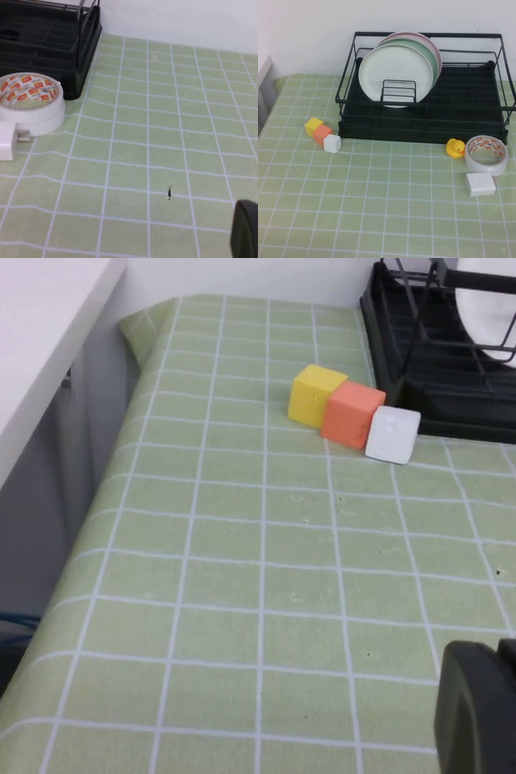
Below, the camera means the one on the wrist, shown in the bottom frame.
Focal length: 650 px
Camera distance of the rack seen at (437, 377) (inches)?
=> 23.0 inches
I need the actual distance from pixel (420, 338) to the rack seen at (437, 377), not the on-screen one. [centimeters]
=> 6.7 centimeters
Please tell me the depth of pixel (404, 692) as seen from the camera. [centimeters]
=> 33.5 centimeters
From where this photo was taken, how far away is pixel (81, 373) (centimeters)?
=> 77.8 centimeters
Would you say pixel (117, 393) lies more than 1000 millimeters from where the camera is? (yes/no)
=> No
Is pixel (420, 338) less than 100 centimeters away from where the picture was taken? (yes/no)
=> Yes
